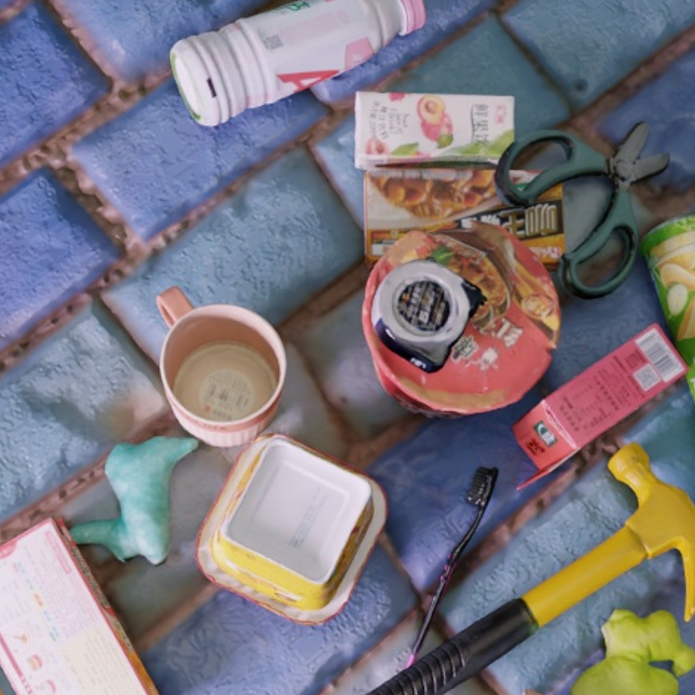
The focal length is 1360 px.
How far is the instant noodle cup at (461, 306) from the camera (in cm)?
97.8
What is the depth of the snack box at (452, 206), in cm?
104.5
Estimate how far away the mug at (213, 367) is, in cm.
94.9
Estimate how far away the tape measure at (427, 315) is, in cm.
90.4
